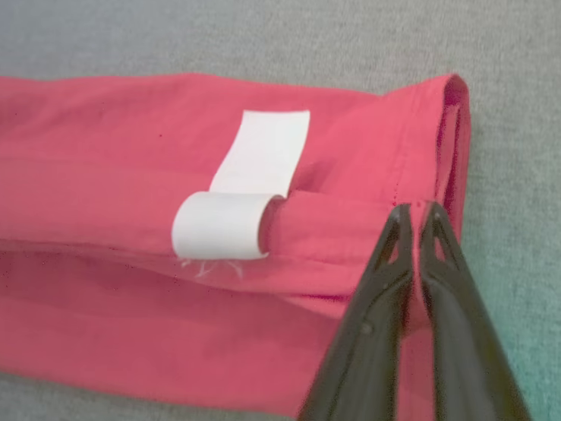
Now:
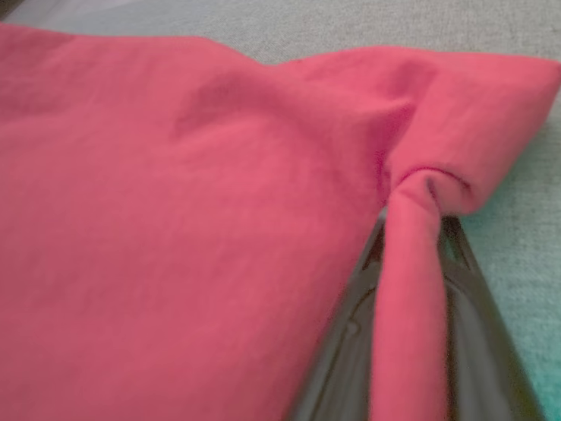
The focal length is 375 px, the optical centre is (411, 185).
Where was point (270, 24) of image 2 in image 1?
[130, 42]
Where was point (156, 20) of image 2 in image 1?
[43, 8]
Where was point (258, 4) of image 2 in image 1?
[128, 10]
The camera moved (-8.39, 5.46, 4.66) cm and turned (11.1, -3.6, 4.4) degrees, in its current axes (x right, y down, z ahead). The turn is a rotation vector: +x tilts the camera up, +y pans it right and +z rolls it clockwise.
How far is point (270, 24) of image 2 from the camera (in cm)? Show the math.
In image 1: (130, 42)
Lens distortion: too large to triangulate
Depth by eye ≈ 19.1 cm
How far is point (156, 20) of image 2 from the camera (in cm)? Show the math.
In image 1: (43, 8)
Lens distortion: too large to triangulate
Depth by eye ≈ 23.8 cm
